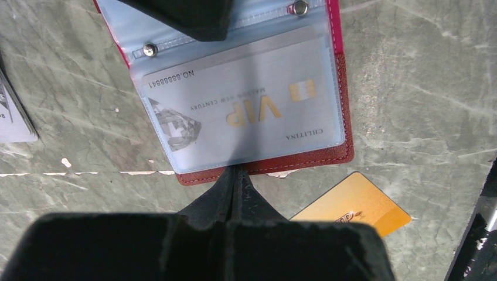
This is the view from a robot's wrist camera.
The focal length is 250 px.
- Tell me how long the thin credit card seen at (242, 103) is, end to end.
A. 0.04 m
B. 0.09 m
- B
- Could you tell me the width of the thin credit card seen at (242, 103)?
A. 0.22 m
B. 0.03 m
C. 0.11 m
D. 0.06 m
- D
- How far is it from the red card holder seen at (337, 154) over to the orange-gold VIP card seen at (354, 202)?
A. 0.02 m
B. 0.01 m
C. 0.04 m
- C
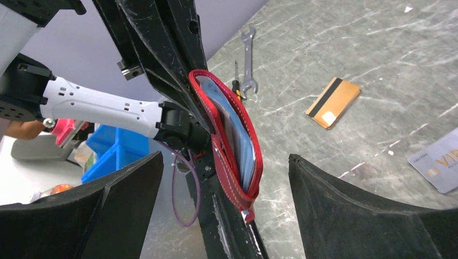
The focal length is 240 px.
- Tell me how long the orange-gold black-striped credit card is, end to end.
A. 0.09 m
B. 0.18 m
- A
- Could you tell me the width of the orange-gold black-striped credit card?
A. 0.03 m
B. 0.24 m
C. 0.05 m
D. 0.11 m
- C
- How far is it from the orange-gold black-striped credit card seen at (328, 108) over to the card holder seen at (242, 199)?
A. 0.33 m
B. 0.67 m
C. 0.16 m
D. 0.08 m
- A
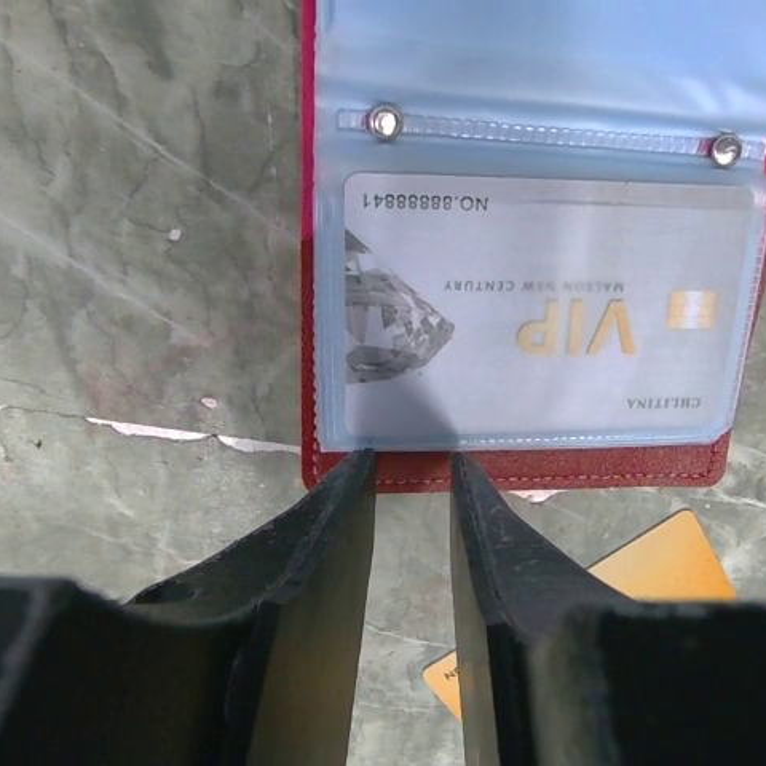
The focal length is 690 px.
- Tell me how long the gold VIP card seen at (548, 296) is, end to end.
A. 0.06 m
B. 0.09 m
- B
- Could you tell me the width of the gold VIP card seen at (548, 296)?
A. 0.12 m
B. 0.26 m
C. 0.06 m
- C
- How far is it from the gold VIP card seen at (548, 296) over to the red card holder seen at (627, 466)?
A. 0.23 m
B. 0.05 m
C. 0.02 m
D. 0.11 m
- B
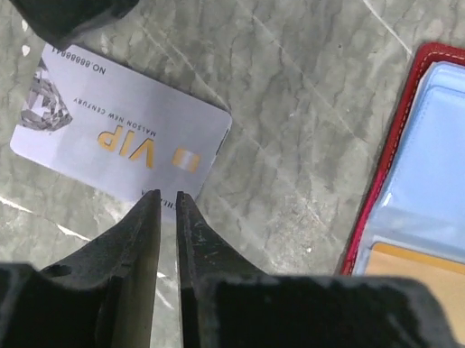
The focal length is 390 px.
- How far is it from the red card holder seen at (436, 52) over to the gold VIP card seen at (119, 132)?
A. 0.05 m
B. 0.24 m
C. 0.08 m
D. 0.14 m
- D
